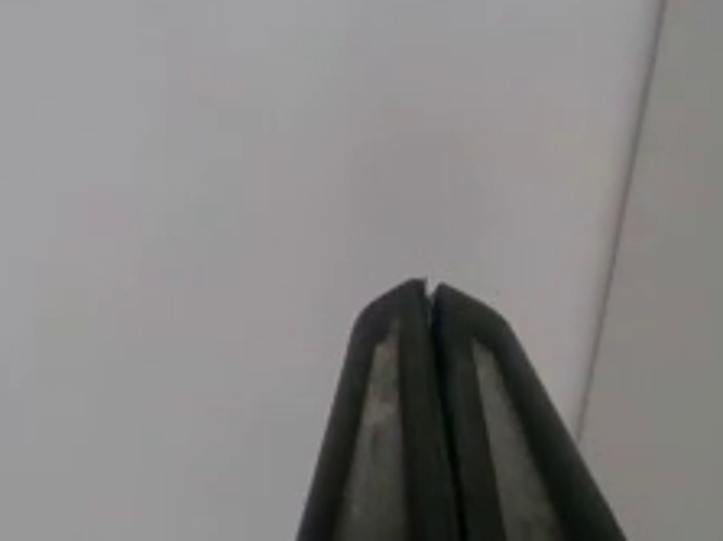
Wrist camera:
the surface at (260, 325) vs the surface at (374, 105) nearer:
surface at (374, 105)
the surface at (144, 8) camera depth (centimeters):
57.3
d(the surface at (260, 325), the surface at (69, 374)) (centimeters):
13.9
